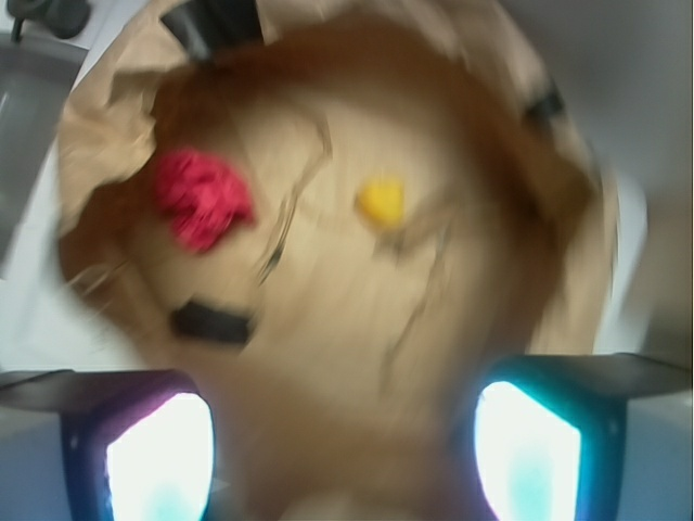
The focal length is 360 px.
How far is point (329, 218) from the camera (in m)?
0.25
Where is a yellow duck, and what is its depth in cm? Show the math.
Location: (380, 202)
Endpoints: (380, 178), (380, 230)
Span in the image = 230 - 178 = 52 px
True span ~ 3.7 cm
Depth = focal length * true span / span in the image = 360 * 3.7 / 52 = 25.6 cm
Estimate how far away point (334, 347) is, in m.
0.25
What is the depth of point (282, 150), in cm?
24.7
